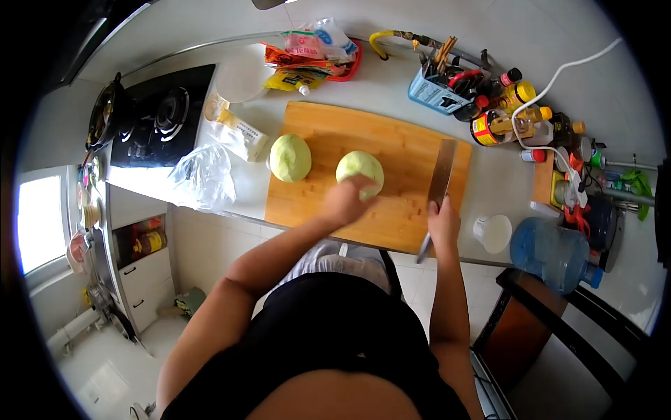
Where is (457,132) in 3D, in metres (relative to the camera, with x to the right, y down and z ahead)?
(0.352, -0.255, 0.571)

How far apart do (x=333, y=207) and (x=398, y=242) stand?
0.990 feet

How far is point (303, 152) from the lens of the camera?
1.634 ft

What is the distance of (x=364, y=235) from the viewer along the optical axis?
1.937 feet

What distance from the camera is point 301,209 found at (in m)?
0.580

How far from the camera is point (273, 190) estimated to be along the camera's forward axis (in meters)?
0.572

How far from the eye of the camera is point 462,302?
0.363 meters

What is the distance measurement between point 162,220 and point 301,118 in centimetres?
163.5

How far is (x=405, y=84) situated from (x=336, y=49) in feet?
0.769

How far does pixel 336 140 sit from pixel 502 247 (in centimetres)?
58.9

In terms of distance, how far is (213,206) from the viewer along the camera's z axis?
0.510m

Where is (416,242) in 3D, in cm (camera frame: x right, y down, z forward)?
(20.6, 8.2, 59.8)

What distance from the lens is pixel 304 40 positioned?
405 mm

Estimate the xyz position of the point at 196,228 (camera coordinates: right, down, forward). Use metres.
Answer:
(-1.235, 0.115, 1.460)

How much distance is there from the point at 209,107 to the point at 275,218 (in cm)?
44.7

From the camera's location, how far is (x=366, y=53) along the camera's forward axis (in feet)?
1.657

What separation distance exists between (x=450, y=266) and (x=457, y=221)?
0.097m

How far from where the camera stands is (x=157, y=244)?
115.8 cm

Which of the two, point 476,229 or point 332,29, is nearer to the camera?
point 332,29

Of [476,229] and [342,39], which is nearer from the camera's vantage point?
[342,39]
